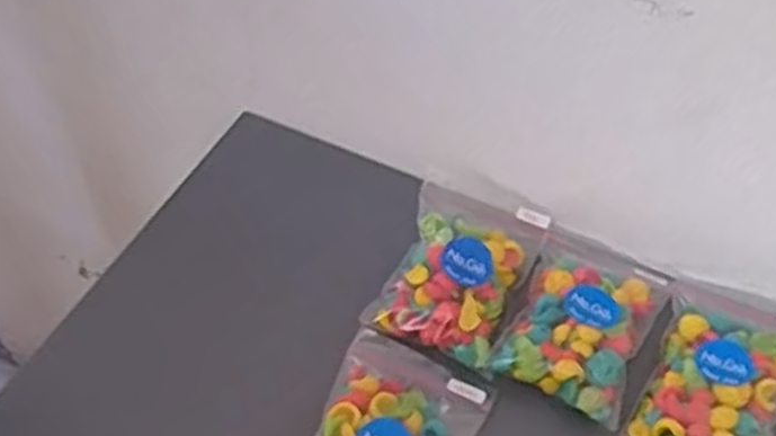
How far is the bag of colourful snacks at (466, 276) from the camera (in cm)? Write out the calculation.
Edge pixels: (487, 204), (420, 350)
Actual span: about 9.0 cm
Apparent span = sqrt((487 - 420)^2 + (350 - 204)^2) = 161 px
Focal length: about 870 px
Depth = focal length * actual span / apparent span = 870 * 9.0 / 161 = 48.6 cm
